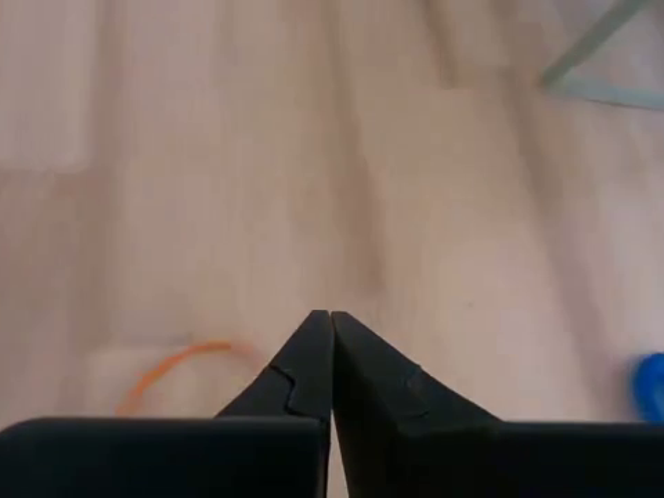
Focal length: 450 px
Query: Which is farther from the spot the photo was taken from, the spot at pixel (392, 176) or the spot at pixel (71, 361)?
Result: The spot at pixel (392, 176) is the more distant one.
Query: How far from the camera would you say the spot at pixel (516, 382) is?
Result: Around 23.5 centimeters.
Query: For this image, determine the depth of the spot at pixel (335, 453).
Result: It's about 18.6 centimeters away.
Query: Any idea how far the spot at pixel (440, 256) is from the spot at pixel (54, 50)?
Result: Looks like 22.1 centimeters.
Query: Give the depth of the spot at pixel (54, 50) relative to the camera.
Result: About 20.6 centimeters.
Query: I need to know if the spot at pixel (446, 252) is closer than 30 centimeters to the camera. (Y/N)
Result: Y.
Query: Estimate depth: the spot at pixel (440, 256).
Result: Close to 24.7 centimeters.
